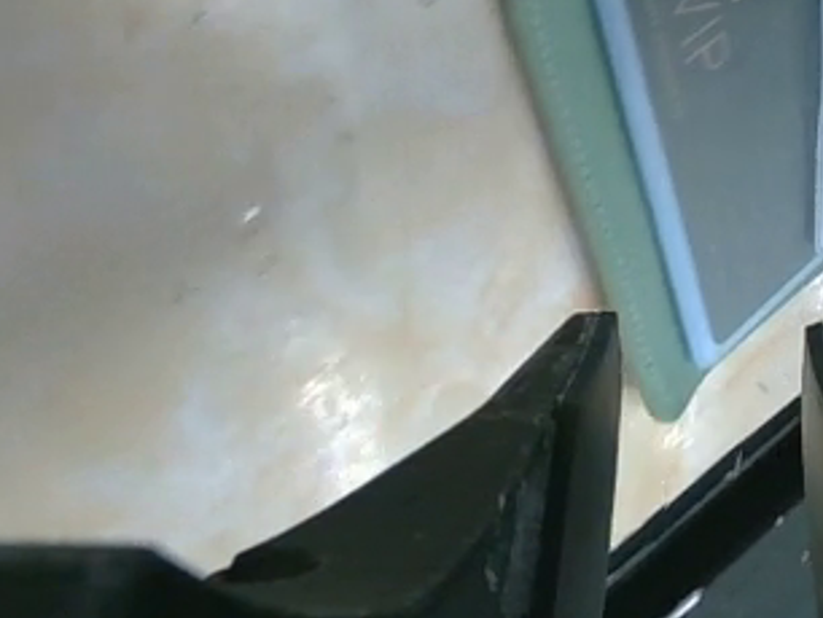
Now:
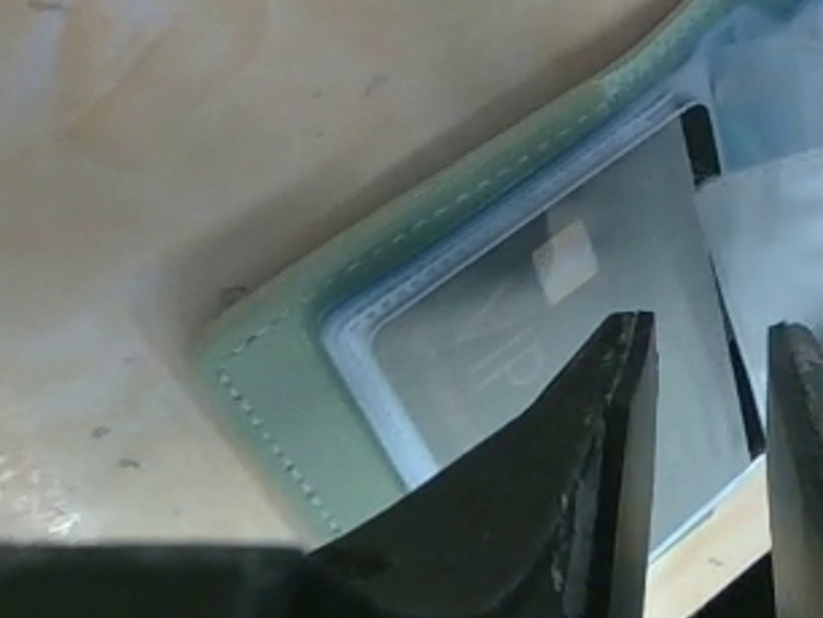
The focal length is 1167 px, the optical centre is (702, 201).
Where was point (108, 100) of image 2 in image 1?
out of view
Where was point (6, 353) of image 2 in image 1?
[280, 6]
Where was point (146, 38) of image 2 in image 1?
out of view
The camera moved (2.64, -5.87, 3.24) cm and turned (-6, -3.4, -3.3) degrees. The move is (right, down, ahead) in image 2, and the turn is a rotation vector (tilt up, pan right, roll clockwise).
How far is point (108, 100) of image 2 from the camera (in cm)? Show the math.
In image 1: out of view, so can't triangulate
Estimated depth ≈ 11.1 cm
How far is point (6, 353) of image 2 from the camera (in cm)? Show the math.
In image 1: (280, 6)
Lens distortion: small
Without the rotation = (280, 6) rotated by (6, 3.4, 3.3) degrees = (363, -140)
Disparity in y = -140 - 353 = -493 px
Pixels from centre = -140 - 201 = -341 px
Depth = (focal length · move down - pixels from centre · move ahead) / disparity = (1167 · (-5.87) - (-341) · 3.24) / (-493) = (-6850.29 - (-1104.84)) / (-493) = -5745.45 / (-493) = 11.7 cm
